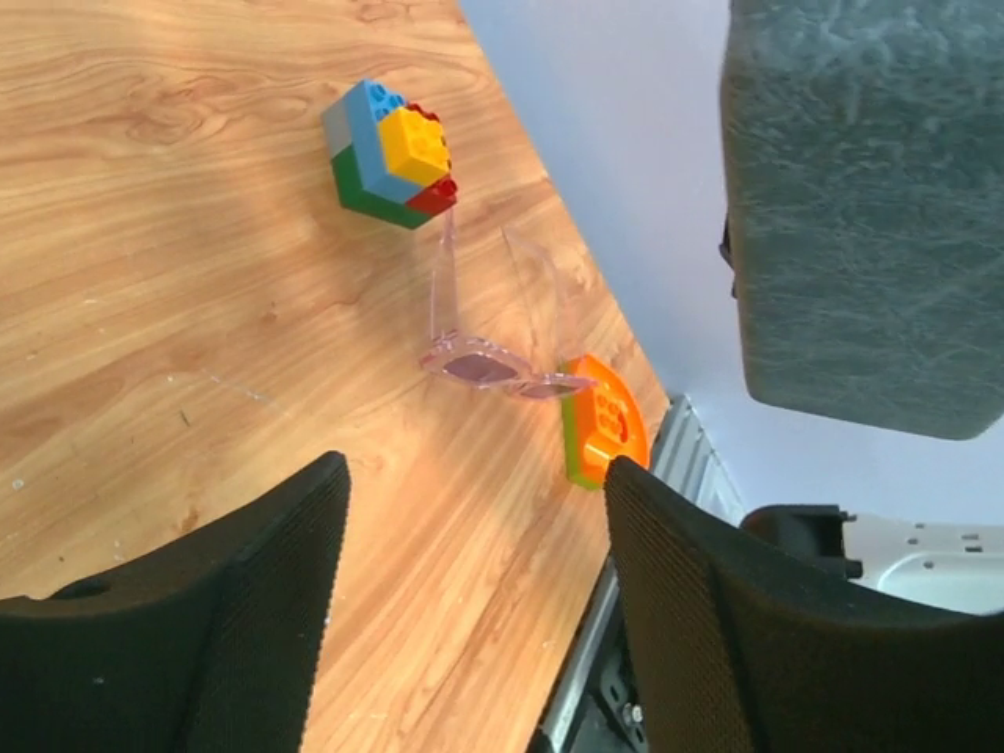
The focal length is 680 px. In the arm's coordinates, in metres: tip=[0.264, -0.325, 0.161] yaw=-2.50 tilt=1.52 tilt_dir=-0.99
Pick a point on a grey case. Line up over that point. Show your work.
Grey case: pixel (927, 116)
Going straight down, the gripper lands at: (472, 467)
Error right in the picture ≈ -0.022 m, ignoring height (the point only appears right of the landing spot because of the viewpoint)
Error up in the picture ≈ 0.008 m
Picture right, in the arm's axes = (cos(yaw), sin(yaw)) = (cos(-2.50), sin(-2.50)) = (-0.801, -0.598)
Picture up, in the arm's axes = (-sin(yaw), cos(yaw)) = (0.598, -0.801)
Move = error right × picture right + error up × picture up = -0.022 × (-0.801, -0.598) + 0.008 × (0.598, -0.801) = (0.022, 0.007) m
Goal = tip + move = (0.264, -0.325) + (0.022, 0.007) = (0.286, -0.318) m
Distance to move = √(0.022² + 0.007²) = 0.023 m
Lined up already (within 0.02 m)? 0.023 ≥ 0.02, so no
